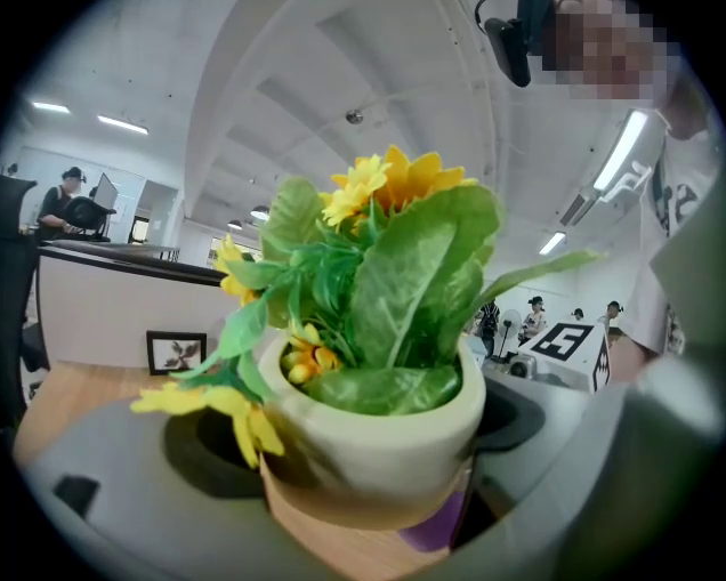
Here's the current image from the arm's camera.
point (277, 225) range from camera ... 0.10 m
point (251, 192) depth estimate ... 4.06 m
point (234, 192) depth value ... 3.95 m
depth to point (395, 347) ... 0.08 m
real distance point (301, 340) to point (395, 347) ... 0.05 m
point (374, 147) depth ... 2.61 m
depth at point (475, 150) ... 1.97 m
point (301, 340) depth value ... 0.09 m
